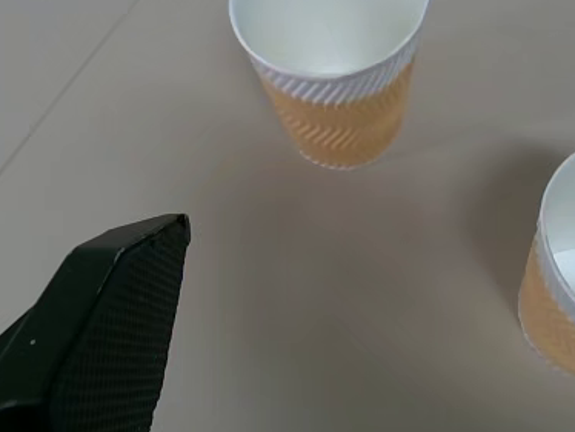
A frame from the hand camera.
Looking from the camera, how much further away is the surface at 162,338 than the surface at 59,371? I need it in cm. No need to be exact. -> Roughly 3 centimetres farther from the camera.
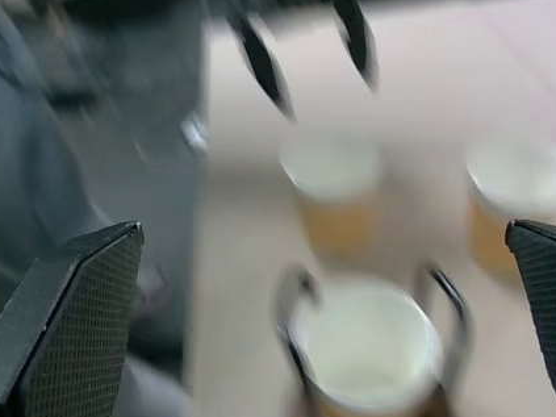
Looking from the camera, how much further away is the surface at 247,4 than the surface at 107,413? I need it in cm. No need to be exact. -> Roughly 27 centimetres farther from the camera.
